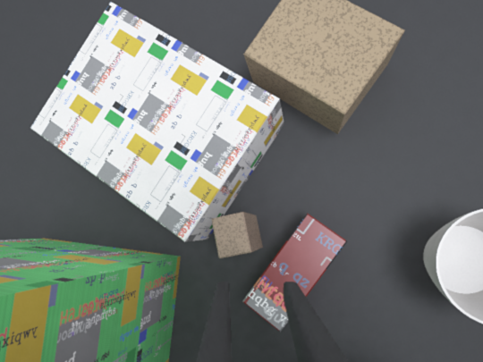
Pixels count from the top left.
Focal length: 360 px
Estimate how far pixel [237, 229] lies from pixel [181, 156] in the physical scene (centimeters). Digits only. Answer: 5.6
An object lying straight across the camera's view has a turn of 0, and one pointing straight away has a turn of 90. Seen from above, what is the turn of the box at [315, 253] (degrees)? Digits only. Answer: 54
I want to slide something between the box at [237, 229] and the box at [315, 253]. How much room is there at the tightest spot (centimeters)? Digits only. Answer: 1.1
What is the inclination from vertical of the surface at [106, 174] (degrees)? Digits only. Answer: 90
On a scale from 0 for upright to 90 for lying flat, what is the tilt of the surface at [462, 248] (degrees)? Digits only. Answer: 90
